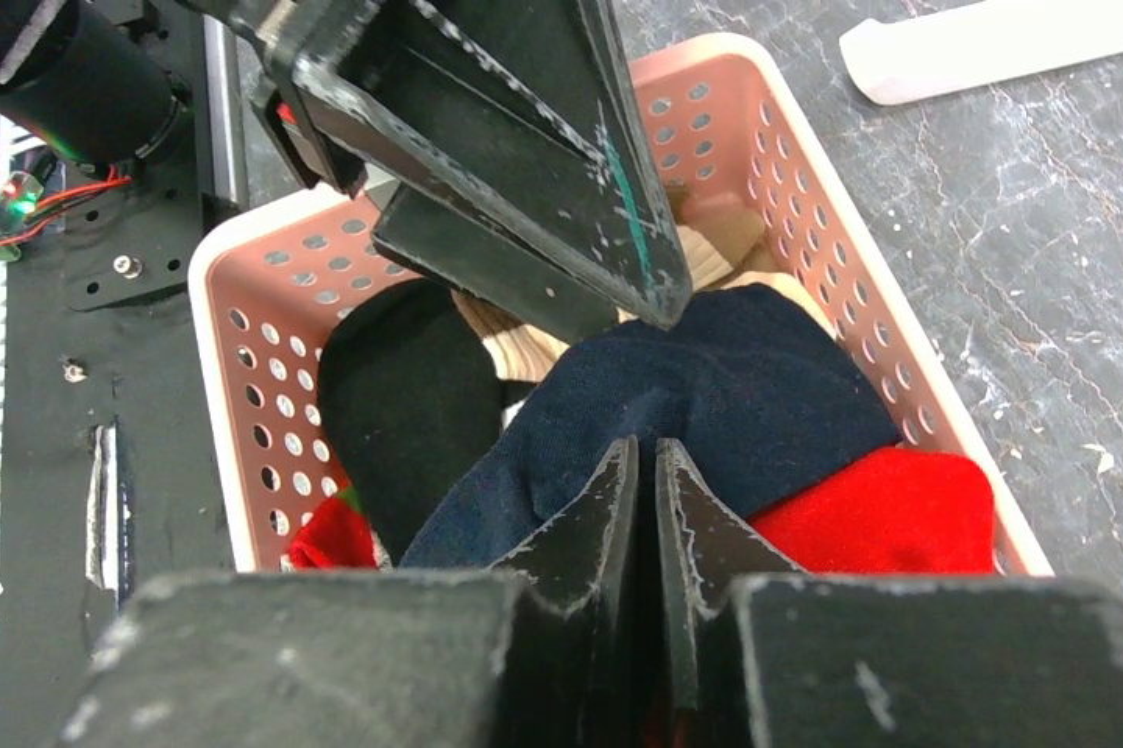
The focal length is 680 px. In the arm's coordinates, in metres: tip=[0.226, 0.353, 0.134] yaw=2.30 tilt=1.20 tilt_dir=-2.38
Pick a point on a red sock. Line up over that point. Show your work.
Red sock: pixel (894, 518)
Spot straight below the gripper: (675, 513)
Gap right in the picture ~ 0.057 m
Gap up in the picture ~ -0.012 m
Picture right, in the arm's axes = (cos(yaw), sin(yaw)) = (cos(2.30), sin(2.30)) = (-0.666, 0.746)
Picture up, in the arm's axes = (-sin(yaw), cos(yaw)) = (-0.746, -0.666)
Move = gap right * picture right + gap up * picture up = 0.057 * (-0.666, 0.746) + (-0.012) * (-0.746, -0.666) = (-0.029, 0.051) m
New position = tip + move = (0.226, 0.353) + (-0.029, 0.051) = (0.197, 0.404) m
Distance to move = sqrt((-0.029)**2 + 0.051**2) = 0.059 m
Lined up to begin with (within 0.02 m)? 0.059 >= 0.02, so no
